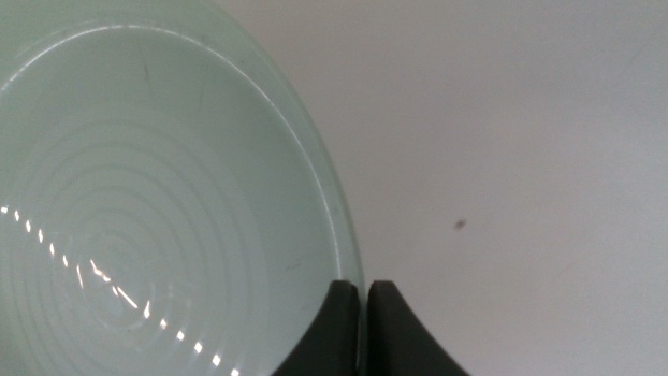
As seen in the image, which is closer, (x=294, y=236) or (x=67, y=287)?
(x=294, y=236)

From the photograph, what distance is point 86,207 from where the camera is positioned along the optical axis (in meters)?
0.18

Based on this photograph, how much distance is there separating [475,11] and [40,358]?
0.700 ft

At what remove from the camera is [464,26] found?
0.636 feet

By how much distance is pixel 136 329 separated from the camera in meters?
0.17

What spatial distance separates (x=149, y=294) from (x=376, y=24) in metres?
0.14

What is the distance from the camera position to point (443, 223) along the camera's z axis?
0.20 m

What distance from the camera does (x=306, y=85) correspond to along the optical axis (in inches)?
8.24

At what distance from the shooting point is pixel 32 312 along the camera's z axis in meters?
0.18

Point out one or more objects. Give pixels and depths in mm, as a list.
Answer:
- mint bowl (131, 198): 172 mm

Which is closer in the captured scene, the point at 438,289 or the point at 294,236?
the point at 294,236

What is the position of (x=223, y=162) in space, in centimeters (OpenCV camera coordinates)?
(-3.7, -0.9, 16.4)

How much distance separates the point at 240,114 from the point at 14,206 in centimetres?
9.5

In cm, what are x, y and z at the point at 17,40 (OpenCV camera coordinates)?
(-11.6, -5.4, 17.9)

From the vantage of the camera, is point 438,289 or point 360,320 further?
point 438,289

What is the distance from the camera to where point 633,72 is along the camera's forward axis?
0.18m

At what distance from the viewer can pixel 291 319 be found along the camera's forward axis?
0.16m

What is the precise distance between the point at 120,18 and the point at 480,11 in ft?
0.44
